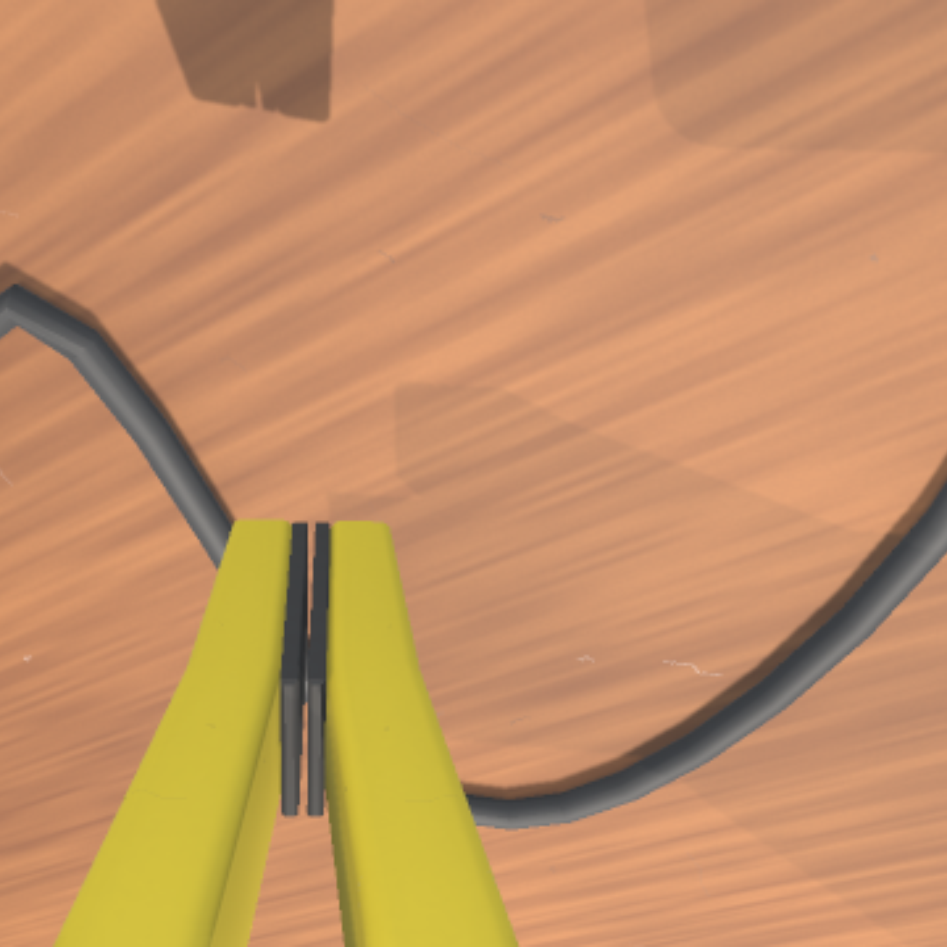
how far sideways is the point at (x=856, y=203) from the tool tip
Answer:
My estimate is 62 mm to the right.
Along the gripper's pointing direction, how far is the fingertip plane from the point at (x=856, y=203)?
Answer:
Around 38 mm to go.
